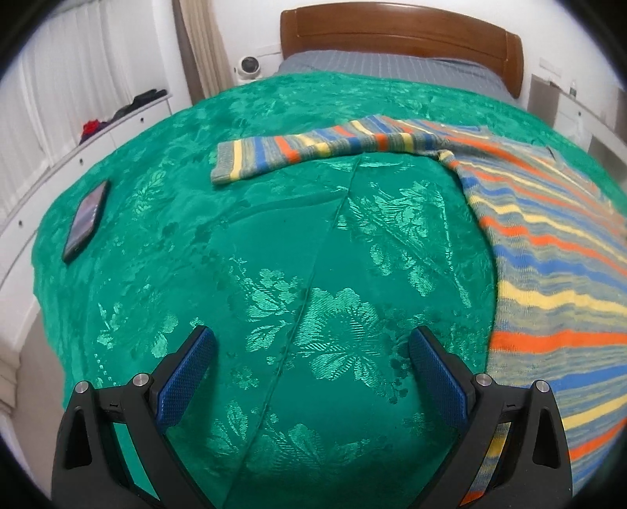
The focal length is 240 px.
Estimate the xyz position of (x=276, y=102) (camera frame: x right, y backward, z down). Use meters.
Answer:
(-0.068, -0.411, -0.320)

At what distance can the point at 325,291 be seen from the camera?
12.0cm

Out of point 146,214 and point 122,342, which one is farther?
point 146,214

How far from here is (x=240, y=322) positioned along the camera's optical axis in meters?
0.115

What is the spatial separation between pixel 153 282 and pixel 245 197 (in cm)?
9.3

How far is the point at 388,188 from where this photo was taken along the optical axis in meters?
0.166

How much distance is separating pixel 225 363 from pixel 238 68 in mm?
2196

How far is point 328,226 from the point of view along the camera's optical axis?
0.479 feet

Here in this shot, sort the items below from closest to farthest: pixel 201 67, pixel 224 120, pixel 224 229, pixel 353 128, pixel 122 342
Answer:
1. pixel 122 342
2. pixel 224 229
3. pixel 353 128
4. pixel 224 120
5. pixel 201 67

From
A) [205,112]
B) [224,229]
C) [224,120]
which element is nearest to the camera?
[224,229]

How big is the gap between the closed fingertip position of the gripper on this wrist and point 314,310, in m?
0.018

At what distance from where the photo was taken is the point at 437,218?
14.2 cm

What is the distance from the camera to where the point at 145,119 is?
1309 millimetres

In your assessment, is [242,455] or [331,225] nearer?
[242,455]

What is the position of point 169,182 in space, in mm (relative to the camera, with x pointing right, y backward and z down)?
(-149, -215, -82)

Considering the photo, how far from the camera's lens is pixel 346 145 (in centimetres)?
20.9

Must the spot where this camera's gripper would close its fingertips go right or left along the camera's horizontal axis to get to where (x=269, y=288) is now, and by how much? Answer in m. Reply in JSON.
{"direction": "left", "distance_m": 0.021}

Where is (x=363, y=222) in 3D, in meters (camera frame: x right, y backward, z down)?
(0.033, -0.146, -0.023)

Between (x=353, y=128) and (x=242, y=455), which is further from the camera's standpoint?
(x=353, y=128)

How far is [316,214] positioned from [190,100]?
7.581 ft

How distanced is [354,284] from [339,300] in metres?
0.011

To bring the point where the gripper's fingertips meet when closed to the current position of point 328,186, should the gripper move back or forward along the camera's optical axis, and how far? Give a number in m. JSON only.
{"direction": "forward", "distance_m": 0.042}

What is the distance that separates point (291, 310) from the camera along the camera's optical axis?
0.116 meters

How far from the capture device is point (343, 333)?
10.8 centimetres

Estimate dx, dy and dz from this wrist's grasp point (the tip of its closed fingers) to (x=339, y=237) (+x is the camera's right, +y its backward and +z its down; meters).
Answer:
(0.017, -0.010, -0.048)

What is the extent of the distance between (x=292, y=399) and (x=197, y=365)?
4.4cm

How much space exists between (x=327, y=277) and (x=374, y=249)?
0.104 ft
